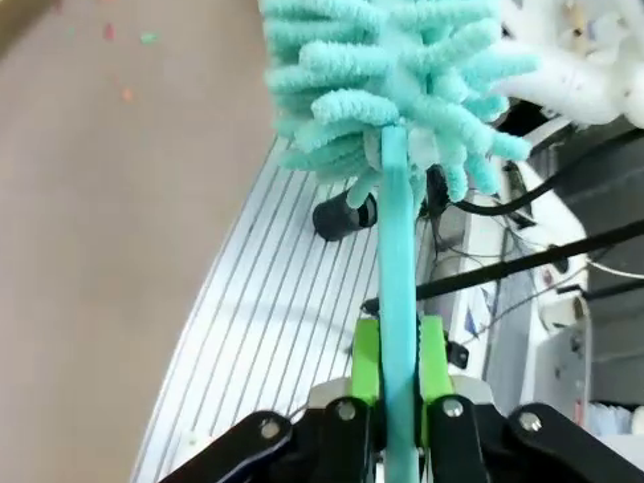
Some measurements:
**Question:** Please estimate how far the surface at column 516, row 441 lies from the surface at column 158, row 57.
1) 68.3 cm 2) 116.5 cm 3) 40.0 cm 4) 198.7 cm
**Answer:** 1)

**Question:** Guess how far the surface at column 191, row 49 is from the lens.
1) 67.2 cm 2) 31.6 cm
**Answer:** 1)

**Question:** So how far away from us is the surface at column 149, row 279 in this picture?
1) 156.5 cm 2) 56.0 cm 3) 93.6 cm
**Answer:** 2)

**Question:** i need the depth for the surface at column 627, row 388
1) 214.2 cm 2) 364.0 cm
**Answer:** 1)

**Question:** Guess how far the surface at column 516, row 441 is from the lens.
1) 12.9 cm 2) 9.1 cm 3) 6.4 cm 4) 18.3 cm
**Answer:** 2)

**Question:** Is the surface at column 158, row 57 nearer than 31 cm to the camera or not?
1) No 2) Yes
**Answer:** 1)

